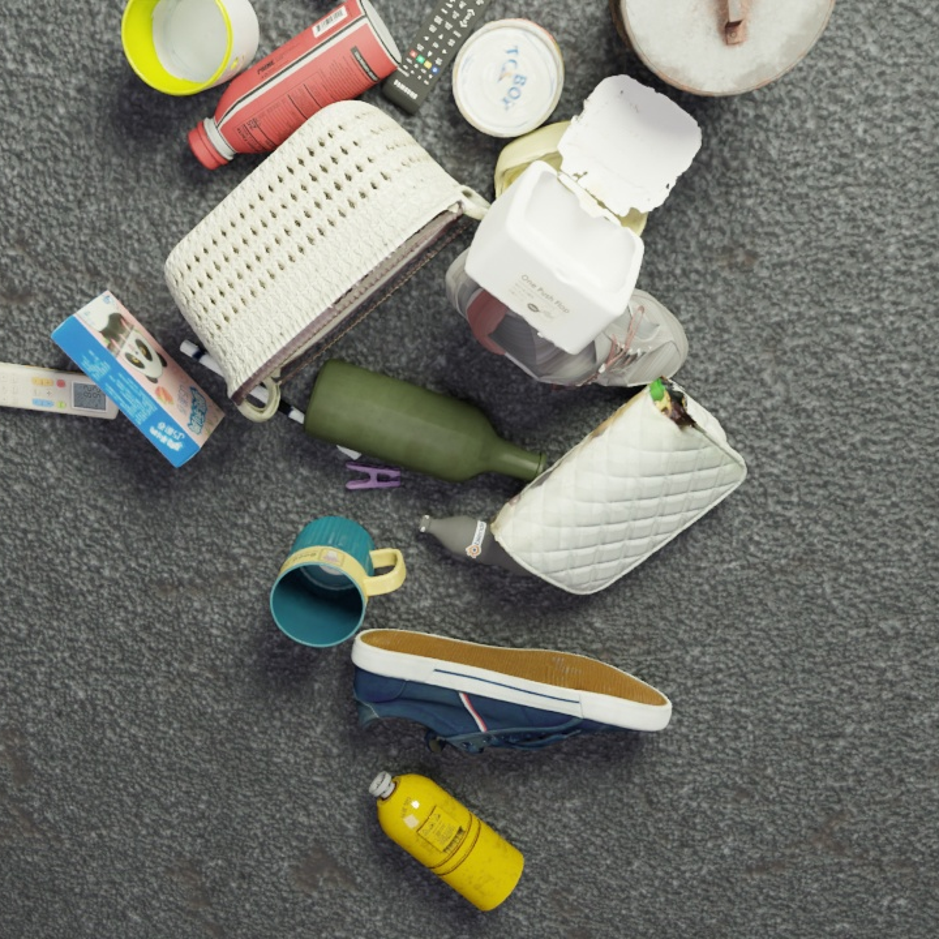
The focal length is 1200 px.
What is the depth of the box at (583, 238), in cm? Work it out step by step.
Endpoints: (676, 103), (513, 312)
Physical size ≈ 18.5 cm
Size in the image = √((676 − 513)² + (312 − 103)²) = 265 px
Distance from the camera = focal length × physical size / size in the image = 1200 × 18.5 / 265 = 83.8 cm
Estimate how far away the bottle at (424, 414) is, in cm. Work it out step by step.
Endpoints: (311, 392), (543, 469)
Physical size ≈ 20.9 cm
Size in the image = √((543 − 311)² + (469 − 392)²) = 244 px
Distance from the camera = focal length × physical size / size in the image = 1200 × 20.9 / 244 = 102.8 cm
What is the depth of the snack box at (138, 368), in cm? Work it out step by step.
Endpoints: (77, 310), (203, 444)
Physical size ≈ 15.9 cm
Size in the image = √((203 − 77)² + (444 − 310)²) = 184 px
Distance from the camera = focal length × physical size / size in the image = 1200 × 15.9 / 184 = 103.7 cm
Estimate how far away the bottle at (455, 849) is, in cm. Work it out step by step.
Endpoints: (373, 779), (513, 891)
Physical size ≈ 17.7 cm
Size in the image = √((513 − 373)² + (891 − 779)²) = 179 px
Distance from the camera = focal length × physical size / size in the image = 1200 × 17.7 / 179 = 118.7 cm
